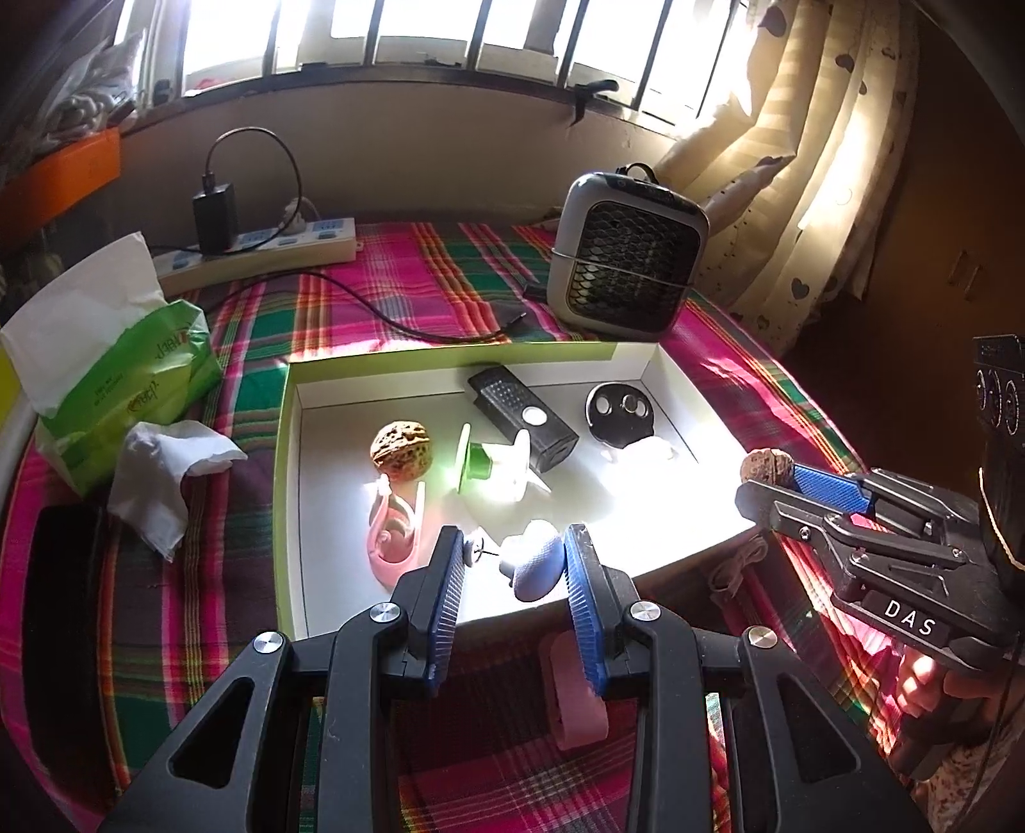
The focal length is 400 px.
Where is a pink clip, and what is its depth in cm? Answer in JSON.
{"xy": [393, 539], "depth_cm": 15.2}
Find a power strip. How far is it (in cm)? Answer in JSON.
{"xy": [328, 241], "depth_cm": 31.8}
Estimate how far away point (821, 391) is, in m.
0.795
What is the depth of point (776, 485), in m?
0.149
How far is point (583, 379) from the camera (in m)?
0.265
